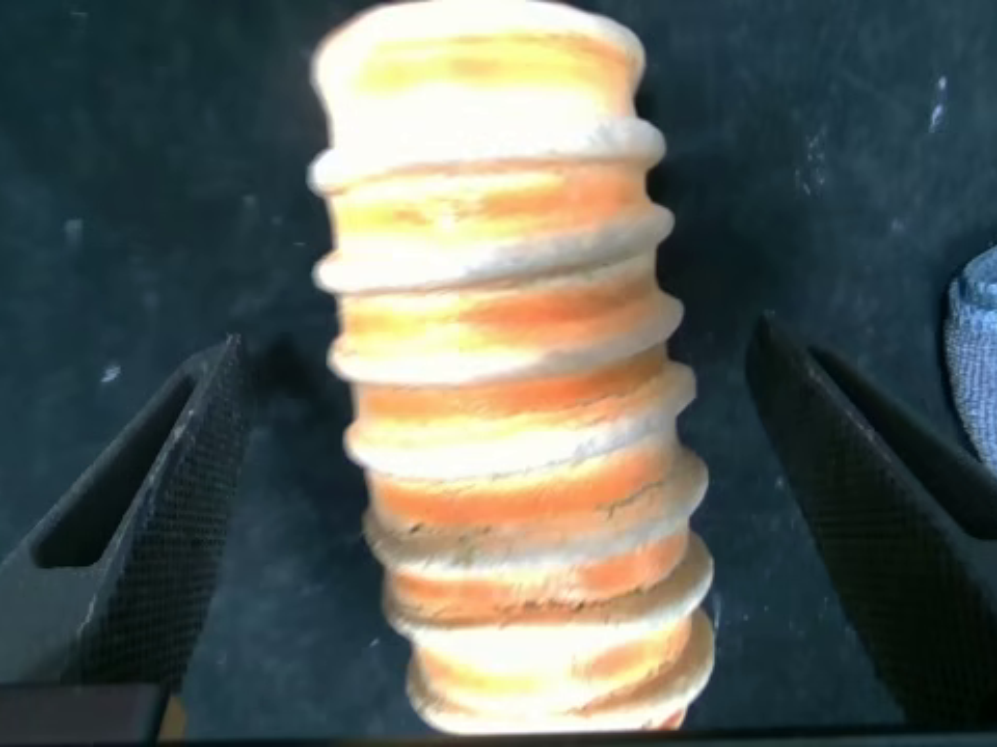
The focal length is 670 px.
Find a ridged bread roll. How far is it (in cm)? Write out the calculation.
Pixel: (512, 374)
Endpoints: (352, 390), (665, 349)
Apparent size = √((665 − 352)² + (390 − 349)²) = 316 px
True size ≈ 5.3 cm
Distance from the camera = focal length × true size / apparent size = 670 × 5.3 / 316 = 11.2 cm
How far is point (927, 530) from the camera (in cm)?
7.6
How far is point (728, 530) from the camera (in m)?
0.156
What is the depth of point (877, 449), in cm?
8.5
